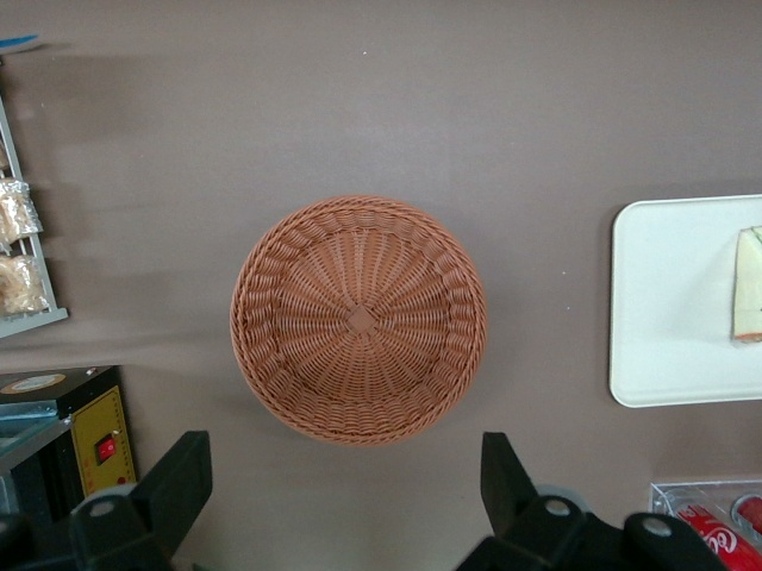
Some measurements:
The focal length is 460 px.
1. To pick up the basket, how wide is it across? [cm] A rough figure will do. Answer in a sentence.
The estimated width of the basket is 29 cm.
